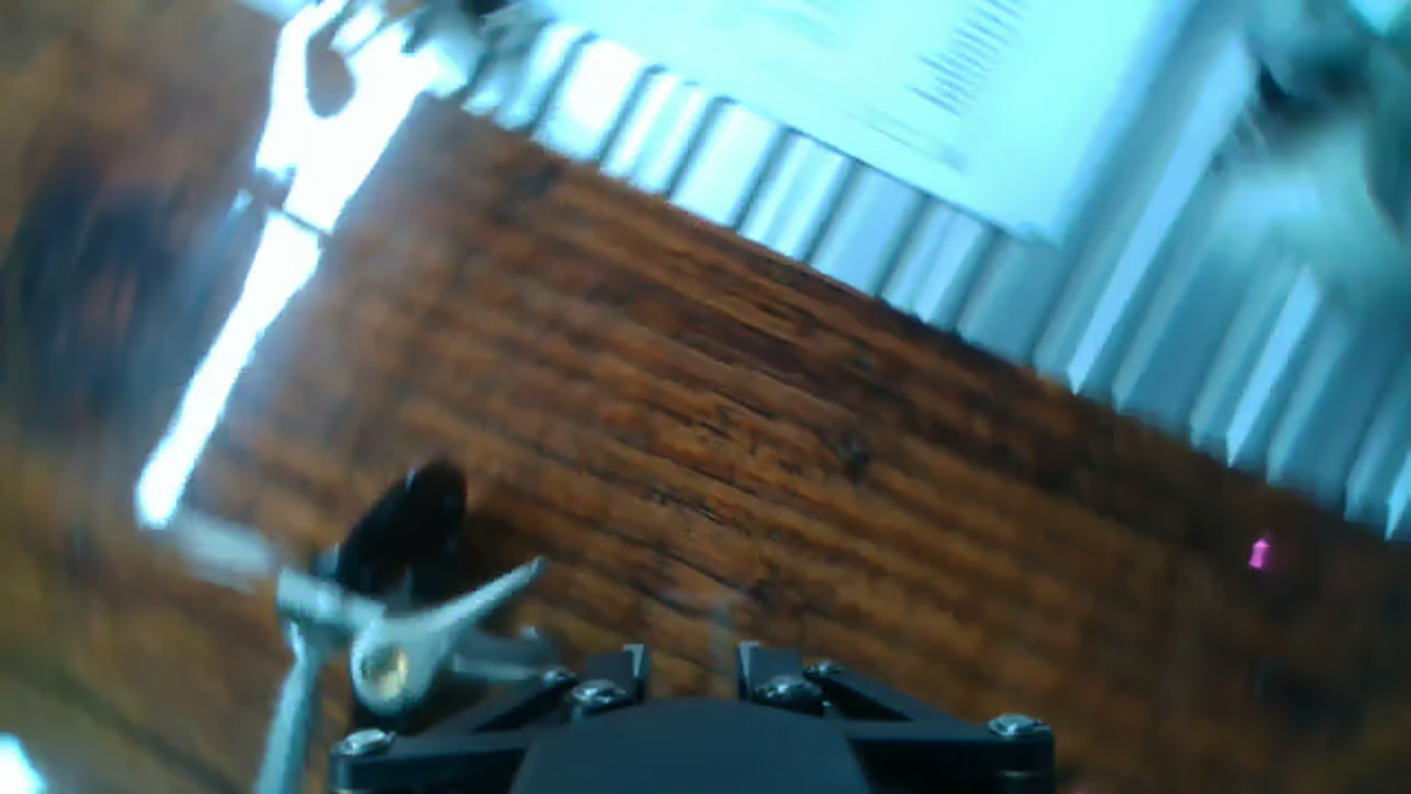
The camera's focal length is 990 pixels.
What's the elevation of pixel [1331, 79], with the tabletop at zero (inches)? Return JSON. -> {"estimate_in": 1.5}
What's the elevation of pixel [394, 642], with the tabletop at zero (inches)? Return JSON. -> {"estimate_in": 6.8}
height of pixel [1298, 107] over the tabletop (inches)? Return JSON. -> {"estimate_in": 0.9}
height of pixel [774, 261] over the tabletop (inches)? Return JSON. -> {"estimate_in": 0.0}
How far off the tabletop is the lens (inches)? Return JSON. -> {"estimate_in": 19.2}
